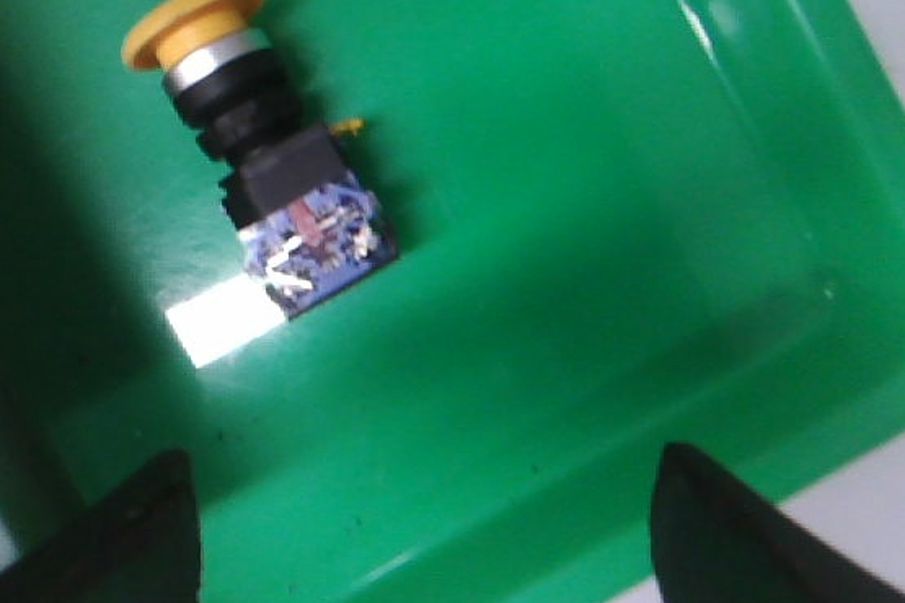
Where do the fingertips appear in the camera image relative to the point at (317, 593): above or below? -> Above
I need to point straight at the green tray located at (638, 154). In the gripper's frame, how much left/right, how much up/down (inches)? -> Right by 2.2 inches; up by 1.1 inches
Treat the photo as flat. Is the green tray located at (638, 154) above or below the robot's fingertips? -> Above
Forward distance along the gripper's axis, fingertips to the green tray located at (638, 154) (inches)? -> Around 5.2 inches
